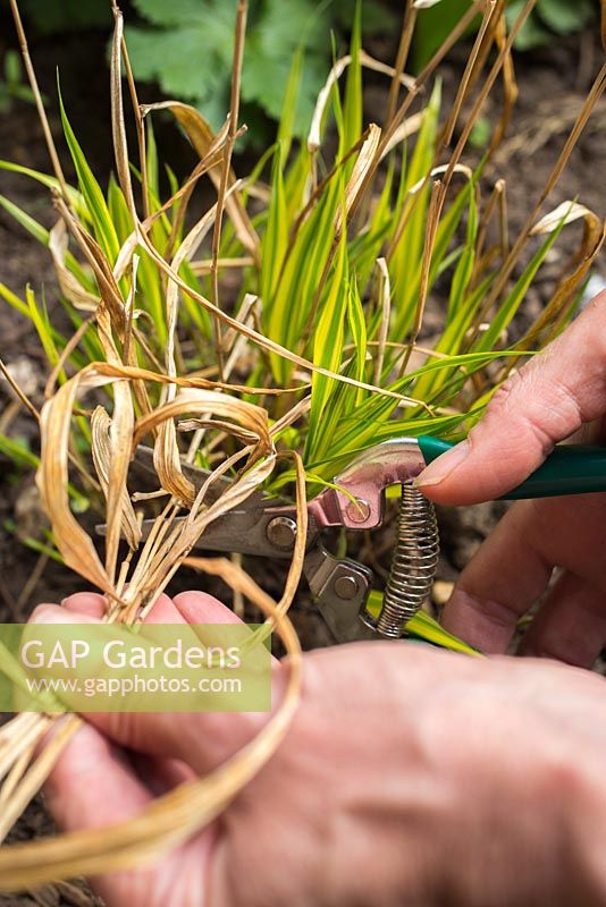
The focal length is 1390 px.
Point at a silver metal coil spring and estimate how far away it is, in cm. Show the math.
Location: (410, 562)
Edge pixels: (395, 637), (420, 492)
Size in pixels = √((420 − 395)² + (637 − 492)²) = 147 px
Real size ≈ 3.8 cm
Distance = focal length × real size / size in pixels = 1390 × 3.8 / 147 = 35.9 cm
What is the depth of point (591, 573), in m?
0.410
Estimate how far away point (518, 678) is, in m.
0.304
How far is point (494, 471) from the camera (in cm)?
34.4
